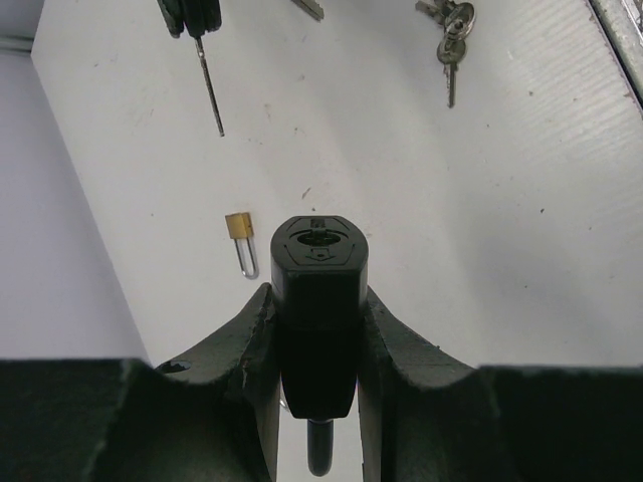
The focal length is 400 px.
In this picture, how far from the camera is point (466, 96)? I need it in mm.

Roughly 255 millimeters from the viewpoint.

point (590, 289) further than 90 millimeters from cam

Yes.

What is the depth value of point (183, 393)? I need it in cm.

Looks like 4.3 centimeters.

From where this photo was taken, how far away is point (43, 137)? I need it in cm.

It's roughly 68.3 centimeters from the lens.

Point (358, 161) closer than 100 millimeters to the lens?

No.

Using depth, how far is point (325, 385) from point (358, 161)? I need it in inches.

The distance is about 9.1 inches.

